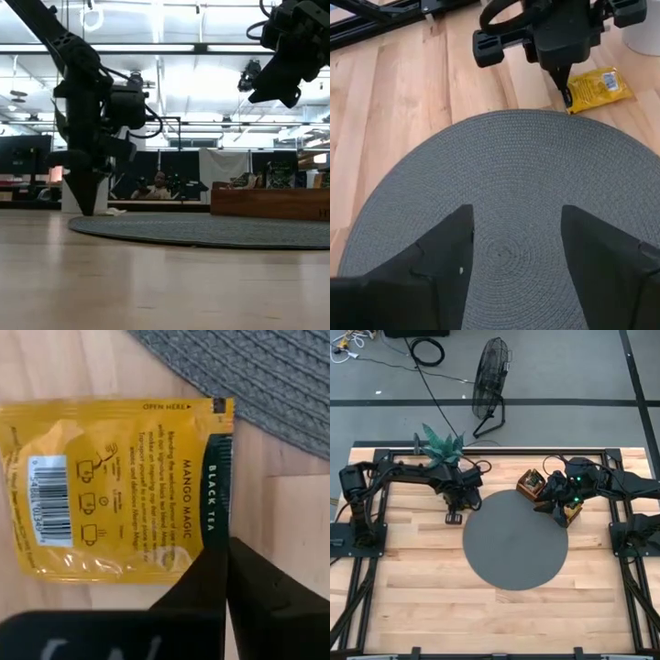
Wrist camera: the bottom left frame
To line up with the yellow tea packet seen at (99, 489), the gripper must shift left.
